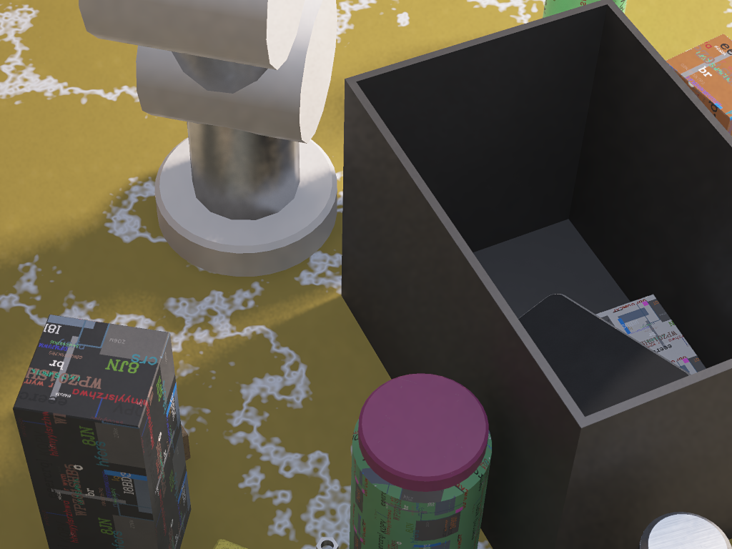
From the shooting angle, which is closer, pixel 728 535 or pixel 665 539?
pixel 665 539

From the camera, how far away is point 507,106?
108.9 cm

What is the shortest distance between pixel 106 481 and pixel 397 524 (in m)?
0.173

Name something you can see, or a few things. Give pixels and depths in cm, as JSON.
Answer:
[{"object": "box", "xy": [104, 437], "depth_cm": 86.9}]

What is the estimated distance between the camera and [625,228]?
1.139 meters

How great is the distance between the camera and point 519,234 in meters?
1.208

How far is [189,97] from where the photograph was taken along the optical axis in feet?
3.499

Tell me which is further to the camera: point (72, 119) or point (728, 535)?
point (72, 119)

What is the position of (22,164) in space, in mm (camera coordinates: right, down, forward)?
(-277, -88, 1253)

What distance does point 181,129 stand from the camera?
1283mm

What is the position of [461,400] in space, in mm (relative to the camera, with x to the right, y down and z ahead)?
(57, 75, 924)

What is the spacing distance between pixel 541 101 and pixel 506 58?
0.063 m

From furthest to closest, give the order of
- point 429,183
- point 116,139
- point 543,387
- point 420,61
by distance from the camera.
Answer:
point 116,139, point 429,183, point 420,61, point 543,387

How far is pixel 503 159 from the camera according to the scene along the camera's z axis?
3.710ft

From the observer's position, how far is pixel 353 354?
1.136 m

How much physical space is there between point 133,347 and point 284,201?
31.0 centimetres

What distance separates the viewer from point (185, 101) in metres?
1.070

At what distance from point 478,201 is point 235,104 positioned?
0.675ft
